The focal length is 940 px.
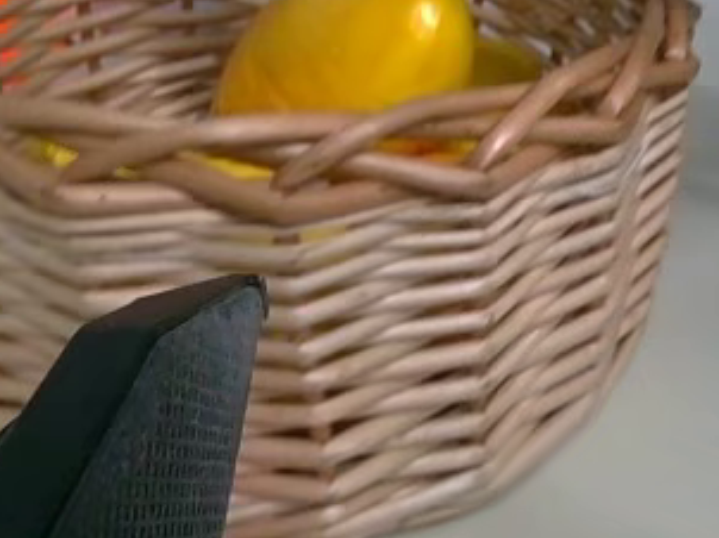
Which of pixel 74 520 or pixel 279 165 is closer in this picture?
pixel 74 520

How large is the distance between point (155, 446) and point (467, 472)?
13.1 cm

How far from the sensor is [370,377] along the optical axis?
0.175m

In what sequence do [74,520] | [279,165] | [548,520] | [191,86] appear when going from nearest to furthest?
[74,520], [279,165], [548,520], [191,86]

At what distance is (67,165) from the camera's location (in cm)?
14.7

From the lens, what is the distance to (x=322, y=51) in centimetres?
22.3

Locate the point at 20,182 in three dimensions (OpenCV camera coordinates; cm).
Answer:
(-5.0, -1.3, 14.8)

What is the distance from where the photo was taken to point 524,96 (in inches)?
6.17

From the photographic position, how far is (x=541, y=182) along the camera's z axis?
16.5 cm

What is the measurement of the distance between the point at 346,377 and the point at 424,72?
0.261 feet

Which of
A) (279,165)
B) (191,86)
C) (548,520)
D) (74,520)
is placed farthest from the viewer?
(191,86)

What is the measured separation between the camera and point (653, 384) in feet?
0.772

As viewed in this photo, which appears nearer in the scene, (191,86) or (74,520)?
(74,520)

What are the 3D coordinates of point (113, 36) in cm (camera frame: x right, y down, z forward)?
(-7.5, -7.2, 30.0)

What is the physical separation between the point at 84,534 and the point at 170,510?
1.4 centimetres

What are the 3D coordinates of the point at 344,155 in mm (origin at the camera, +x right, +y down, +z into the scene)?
(-2, -18, 147)

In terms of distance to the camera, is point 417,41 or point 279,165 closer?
point 279,165

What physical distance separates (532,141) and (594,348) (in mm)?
65

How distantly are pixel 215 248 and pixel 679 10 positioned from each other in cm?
11.3

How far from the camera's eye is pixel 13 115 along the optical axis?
0.149 meters

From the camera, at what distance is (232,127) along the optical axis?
0.144m

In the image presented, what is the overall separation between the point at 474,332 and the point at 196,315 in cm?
9.5

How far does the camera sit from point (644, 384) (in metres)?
0.235
